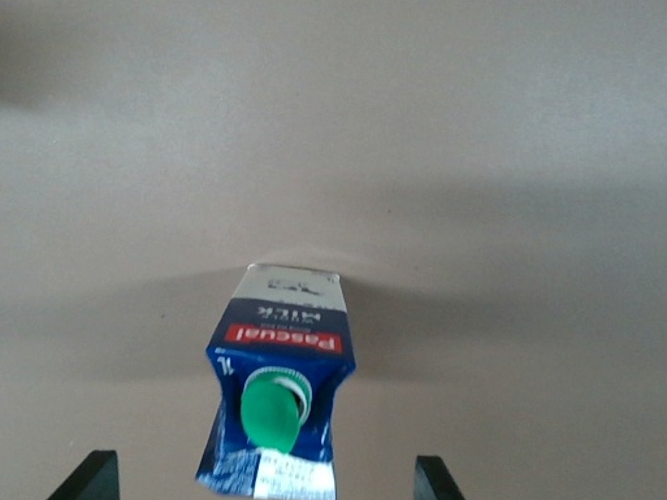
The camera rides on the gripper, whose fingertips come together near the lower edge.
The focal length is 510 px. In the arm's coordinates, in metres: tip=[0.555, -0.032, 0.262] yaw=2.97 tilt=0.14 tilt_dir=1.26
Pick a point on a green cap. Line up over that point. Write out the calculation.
Green cap: pixel (273, 416)
Spot straight below the gripper: (277, 407)
Error right in the image ≈ -0.002 m
Error up in the image ≈ -0.004 m
Image right, in the arm's axes = (cos(yaw), sin(yaw)) = (cos(2.97), sin(2.97)) = (-0.985, 0.171)
Image up, in the arm's axes = (-sin(yaw), cos(yaw)) = (-0.171, -0.985)
Move = error right · image right + error up · image up = -0.002 · (-0.985, 0.171) + (-0.004) · (-0.171, -0.985) = (0.003, 0.004) m
New position = tip + move = (0.555, -0.032) + (0.003, 0.004) = (0.558, -0.028) m
Distance to move = √(0.003² + 0.004²) = 0.005 m
Lined up already (within 0.02 m)? 0.005 < 0.02, so yes
